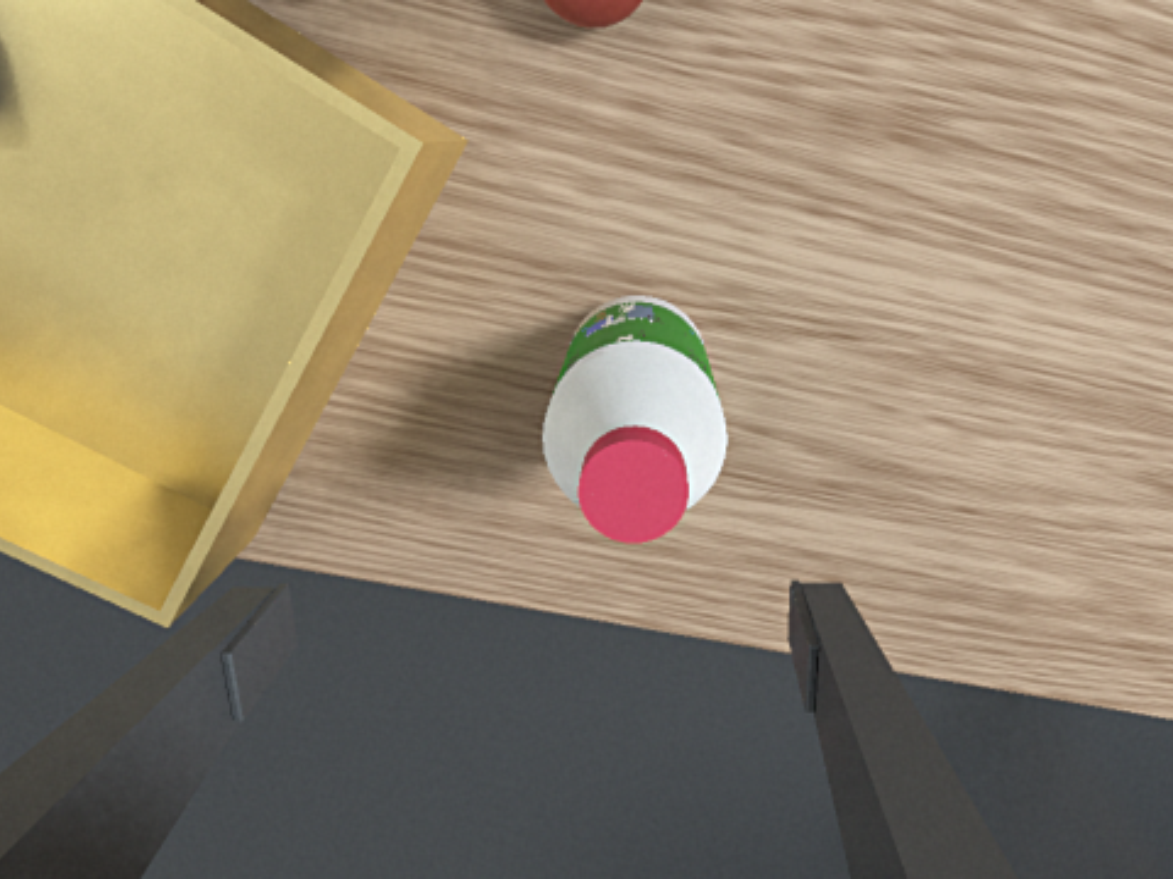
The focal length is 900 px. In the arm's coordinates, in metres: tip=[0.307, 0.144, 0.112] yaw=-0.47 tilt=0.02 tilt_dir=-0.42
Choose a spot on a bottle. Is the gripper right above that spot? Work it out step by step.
Bottle: pixel (634, 418)
Where the gripper would land: (586, 406)
Gap right in the picture ≈ 0.014 m
Gap up in the picture ≈ 0.001 m
Picture right, in the arm's axes = (cos(yaw), sin(yaw)) = (cos(-0.47), sin(-0.47)) = (0.892, -0.453)
Picture up, in the arm's axes = (-sin(yaw), cos(yaw)) = (0.453, 0.892)
Move = gap right * picture right + gap up * picture up = 0.014 * (0.892, -0.453) + 0.001 * (0.453, 0.892) = (0.013, -0.005) m
New position = tip + move = (0.307, 0.144) + (0.013, -0.005) = (0.320, 0.139) m
Distance to move = sqrt(0.013^2 + (-0.005)^2) = 0.014 m
Lined up (within 0.02 m)? 0.014 < 0.02, so yes
